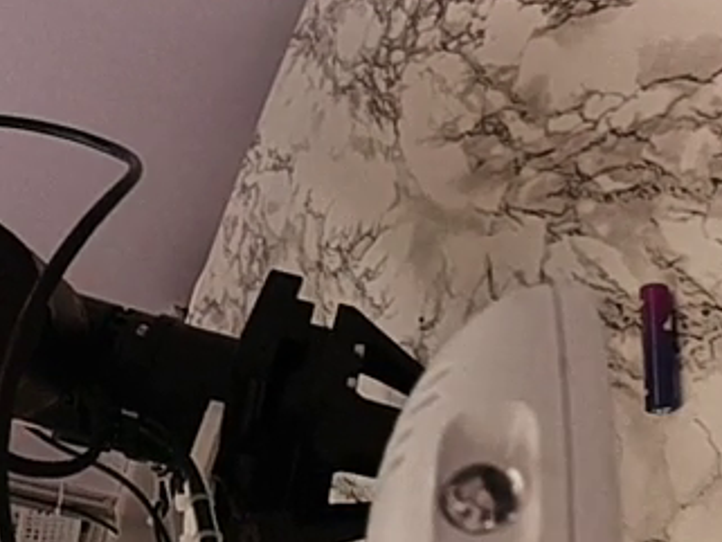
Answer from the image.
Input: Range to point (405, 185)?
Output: From where the picture was taken, point (405, 185) is about 17.9 inches away.
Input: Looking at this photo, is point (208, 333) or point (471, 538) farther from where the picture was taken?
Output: Of point (208, 333) and point (471, 538), the more remote from the camera is point (208, 333).
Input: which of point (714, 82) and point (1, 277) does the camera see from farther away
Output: Between point (714, 82) and point (1, 277), the greater distance from the camera belongs to point (714, 82).
